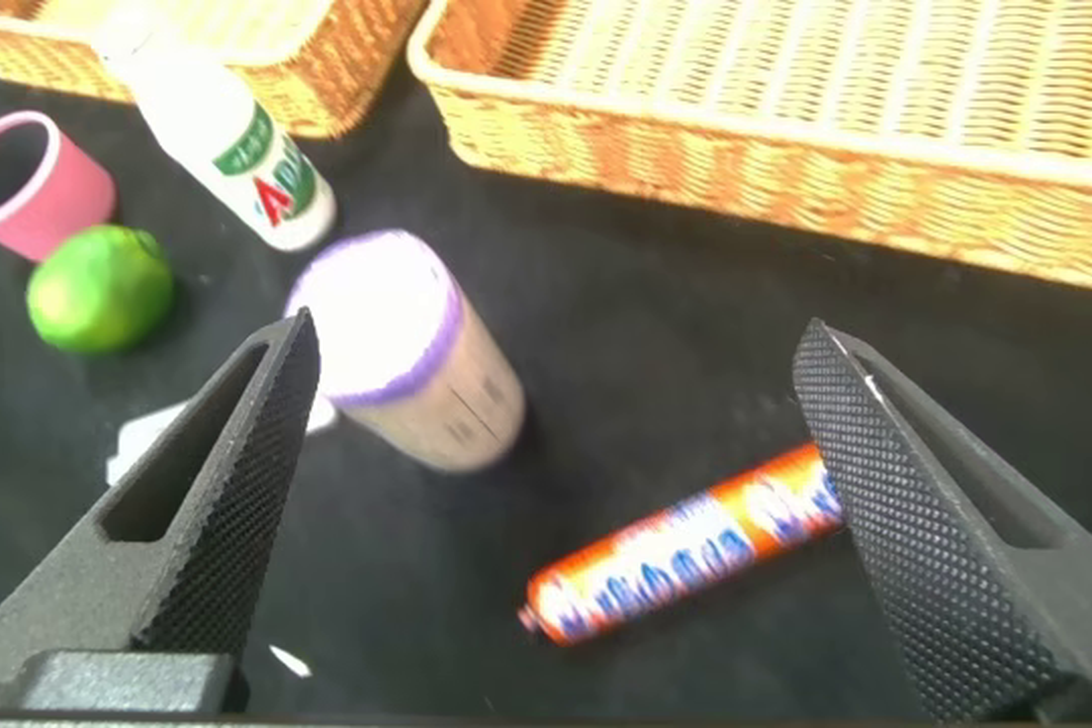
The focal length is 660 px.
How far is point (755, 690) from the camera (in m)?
0.25
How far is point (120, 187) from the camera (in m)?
0.47
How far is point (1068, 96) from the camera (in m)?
0.30
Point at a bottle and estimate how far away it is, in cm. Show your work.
Position in the image: (217, 132)
Endpoints: (179, 162), (249, 92)
Size in pixels = sqrt((249 - 179)^2 + (162 - 92)^2) = 99 px
True size ≈ 4.9 cm
Depth = focal length * true size / size in pixels = 660 * 4.9 / 99 = 32.7 cm
